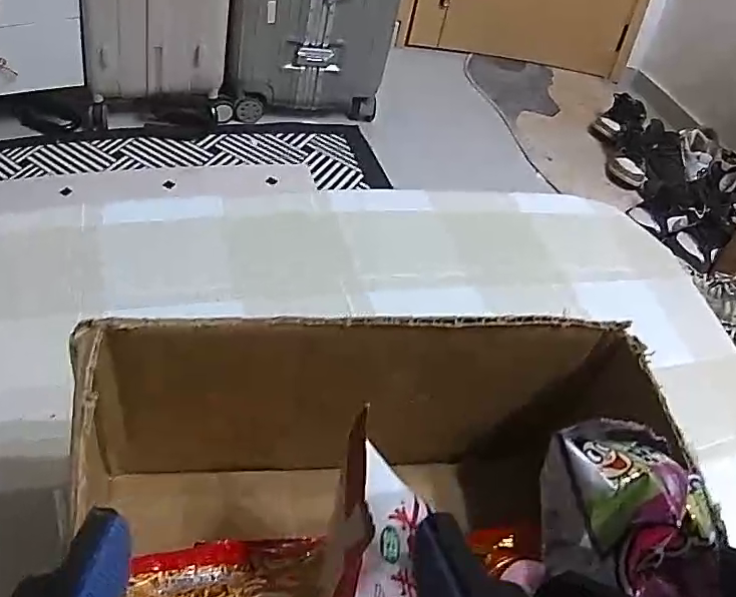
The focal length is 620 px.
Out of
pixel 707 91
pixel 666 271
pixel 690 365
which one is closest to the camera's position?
pixel 690 365

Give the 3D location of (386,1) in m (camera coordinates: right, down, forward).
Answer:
(0.067, -0.740, 1.412)

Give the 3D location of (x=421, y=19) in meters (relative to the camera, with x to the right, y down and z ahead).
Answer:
(0.230, -1.061, 2.176)

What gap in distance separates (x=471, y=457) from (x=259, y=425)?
0.328 ft

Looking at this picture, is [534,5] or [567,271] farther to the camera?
[534,5]

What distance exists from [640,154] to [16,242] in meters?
2.035

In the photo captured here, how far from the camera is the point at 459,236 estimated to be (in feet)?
1.323

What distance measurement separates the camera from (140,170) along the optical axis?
4.467 ft

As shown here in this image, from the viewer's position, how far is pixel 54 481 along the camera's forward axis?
0.261 meters

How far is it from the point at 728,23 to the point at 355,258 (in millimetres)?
2532

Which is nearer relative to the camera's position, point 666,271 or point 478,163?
point 666,271

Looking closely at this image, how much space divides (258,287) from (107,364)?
165mm

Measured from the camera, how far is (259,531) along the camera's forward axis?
22.8cm

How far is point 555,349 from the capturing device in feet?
0.753

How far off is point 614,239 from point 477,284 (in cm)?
14.6

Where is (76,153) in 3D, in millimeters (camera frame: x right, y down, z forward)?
(-704, -375, 1376)

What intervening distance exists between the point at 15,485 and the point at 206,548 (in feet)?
0.381

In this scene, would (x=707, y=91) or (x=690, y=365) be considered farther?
(x=707, y=91)

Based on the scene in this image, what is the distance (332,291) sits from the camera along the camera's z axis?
35.3 centimetres

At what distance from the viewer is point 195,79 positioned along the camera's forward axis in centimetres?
148.4

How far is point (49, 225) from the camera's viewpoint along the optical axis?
38.5 centimetres

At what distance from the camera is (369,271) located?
14.41 inches

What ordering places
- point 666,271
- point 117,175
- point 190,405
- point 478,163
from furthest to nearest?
point 478,163 > point 117,175 > point 666,271 > point 190,405
